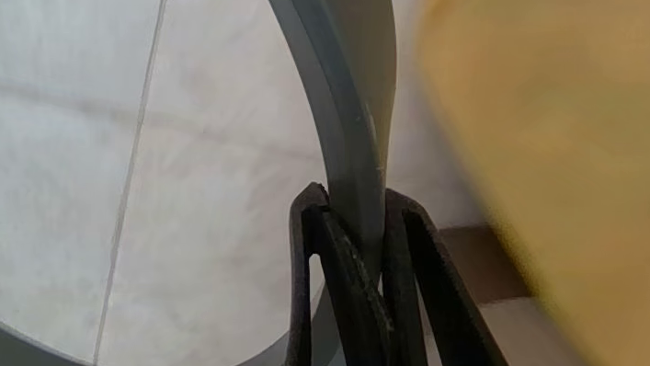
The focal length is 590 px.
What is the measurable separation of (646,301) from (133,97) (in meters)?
0.312

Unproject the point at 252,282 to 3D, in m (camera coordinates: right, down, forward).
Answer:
(-0.059, 0.080, 0.467)

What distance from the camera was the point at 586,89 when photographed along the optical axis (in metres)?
0.284

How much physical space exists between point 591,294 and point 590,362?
0.131ft

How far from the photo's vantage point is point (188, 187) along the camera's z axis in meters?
0.418

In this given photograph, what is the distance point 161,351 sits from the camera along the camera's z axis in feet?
1.564

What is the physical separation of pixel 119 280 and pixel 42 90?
151 mm

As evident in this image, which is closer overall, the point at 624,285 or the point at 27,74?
the point at 624,285

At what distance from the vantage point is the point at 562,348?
32.5 cm

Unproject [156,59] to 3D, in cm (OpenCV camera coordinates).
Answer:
(-10.6, -7.7, 37.4)

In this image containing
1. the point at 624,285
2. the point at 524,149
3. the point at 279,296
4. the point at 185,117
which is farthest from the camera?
the point at 279,296

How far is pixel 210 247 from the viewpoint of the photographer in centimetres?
44.4

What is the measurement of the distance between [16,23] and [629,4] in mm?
322

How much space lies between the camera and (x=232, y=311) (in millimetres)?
477

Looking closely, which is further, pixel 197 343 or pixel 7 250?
pixel 197 343

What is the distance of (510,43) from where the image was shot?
31.7 centimetres

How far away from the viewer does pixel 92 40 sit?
0.361 m
